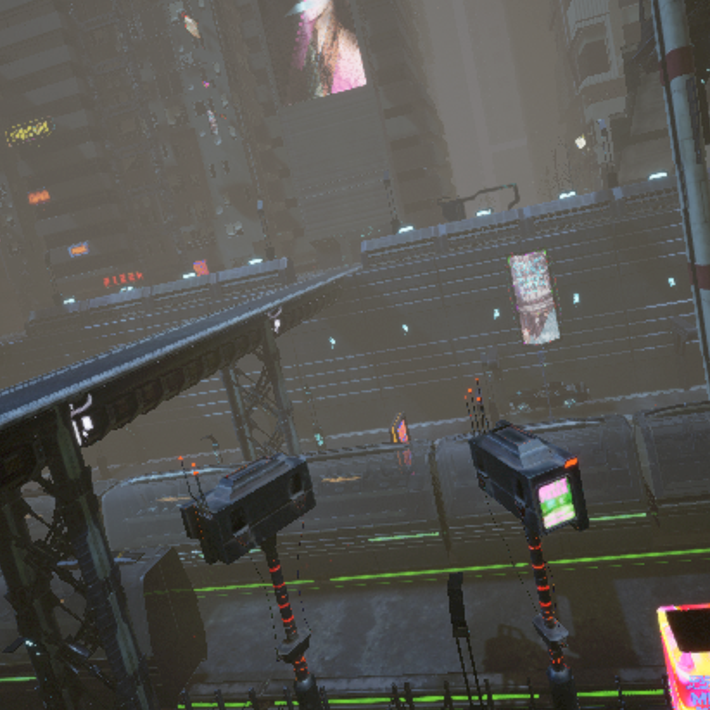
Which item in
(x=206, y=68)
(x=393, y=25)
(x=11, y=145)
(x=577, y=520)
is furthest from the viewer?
(x=11, y=145)

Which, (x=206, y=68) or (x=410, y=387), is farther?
(x=206, y=68)

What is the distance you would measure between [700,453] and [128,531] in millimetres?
26982

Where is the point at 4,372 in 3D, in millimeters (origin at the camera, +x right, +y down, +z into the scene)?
(-29806, 1134, 50313)

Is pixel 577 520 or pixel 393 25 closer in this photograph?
pixel 577 520

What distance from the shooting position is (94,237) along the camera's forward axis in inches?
2214

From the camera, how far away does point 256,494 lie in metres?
13.3

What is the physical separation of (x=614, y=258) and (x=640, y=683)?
2583 cm

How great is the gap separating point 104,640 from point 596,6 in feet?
193

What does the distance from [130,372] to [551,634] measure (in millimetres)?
12889

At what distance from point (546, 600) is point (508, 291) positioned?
2758cm

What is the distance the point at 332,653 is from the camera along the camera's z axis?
23.0 metres

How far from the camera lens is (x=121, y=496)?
29821mm

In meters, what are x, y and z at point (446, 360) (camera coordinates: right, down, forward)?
(6.77, 0.22, 39.98)

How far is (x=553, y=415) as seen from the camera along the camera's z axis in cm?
3711

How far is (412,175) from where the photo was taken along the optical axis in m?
51.1

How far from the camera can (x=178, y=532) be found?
28580 millimetres

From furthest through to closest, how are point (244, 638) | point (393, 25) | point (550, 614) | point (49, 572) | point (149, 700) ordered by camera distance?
point (393, 25) > point (244, 638) > point (149, 700) > point (49, 572) > point (550, 614)

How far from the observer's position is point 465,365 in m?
39.7

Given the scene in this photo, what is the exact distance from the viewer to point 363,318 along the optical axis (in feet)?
134

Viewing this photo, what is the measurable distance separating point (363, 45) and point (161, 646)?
148 feet

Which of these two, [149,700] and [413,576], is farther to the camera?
[413,576]

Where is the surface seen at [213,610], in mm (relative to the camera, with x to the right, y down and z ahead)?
(-6470, 11759, 27824)
